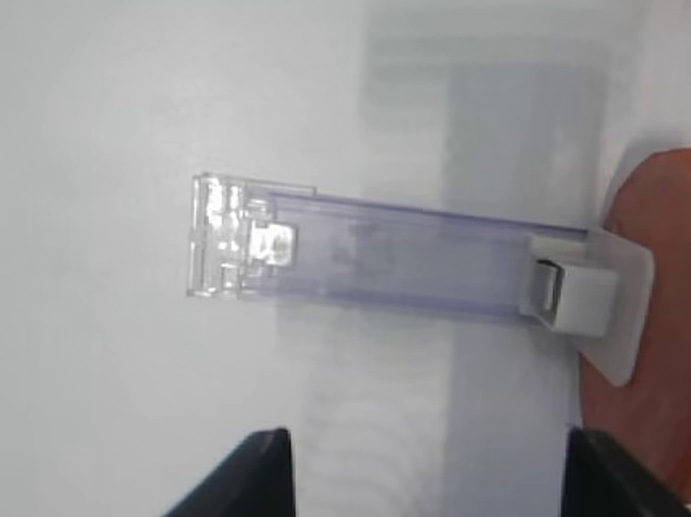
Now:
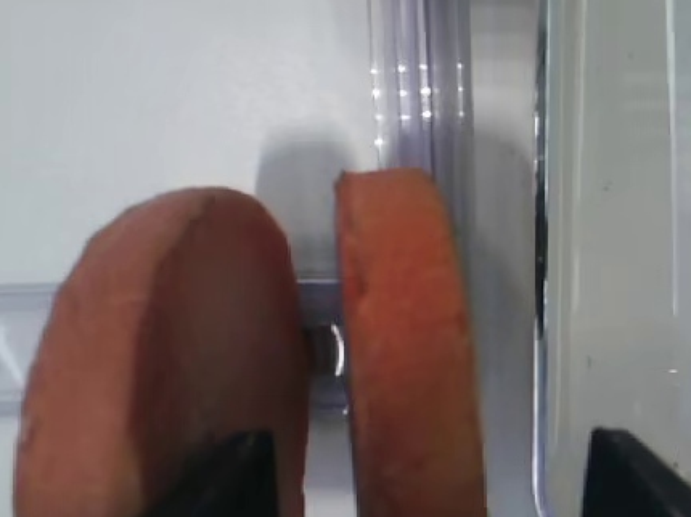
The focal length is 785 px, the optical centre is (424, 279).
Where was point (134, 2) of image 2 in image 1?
[578, 30]
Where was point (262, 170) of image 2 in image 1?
[628, 160]
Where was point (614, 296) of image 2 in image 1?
out of view
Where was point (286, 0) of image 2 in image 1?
[679, 49]
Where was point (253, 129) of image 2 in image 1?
[631, 130]
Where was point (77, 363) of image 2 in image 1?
out of view
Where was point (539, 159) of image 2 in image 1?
out of view
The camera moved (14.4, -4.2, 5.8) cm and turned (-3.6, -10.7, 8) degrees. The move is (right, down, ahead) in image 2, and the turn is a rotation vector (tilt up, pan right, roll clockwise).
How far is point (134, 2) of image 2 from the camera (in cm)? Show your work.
Match in image 1: (578, 30)
Lens distortion: small
With the camera's turn undone = (578, 30) rotated by (3.6, 10.7, -8) degrees = (700, -72)
Parallax in x = 700 - 134 = 566 px
Pixels from centre = 700 - 424 = 276 px
Depth = (focal length × move right - pixels from centre × move ahead) / parallax = (785 × 14.4 - 276 × 5.8) / 566 = (11304 - 1600.8) / 566 = 9703.2 / 566 = 17.1 cm
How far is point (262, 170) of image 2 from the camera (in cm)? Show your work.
Match in image 1: (628, 160)
Lens distortion: small
With the camera's turn undone = (628, 160) rotated by (3.6, 10.7, -8) degrees = (774, 59)
Parallax in x = 774 - 262 = 512 px
Pixels from centre = 774 - 424 = 350 px
Depth = (focal length × move right - pixels from centre × move ahead) / parallax = (785 × 14.4 - 350 × 5.8) / 512 = (11304 - 2030) / 512 = 9274 / 512 = 18.1 cm
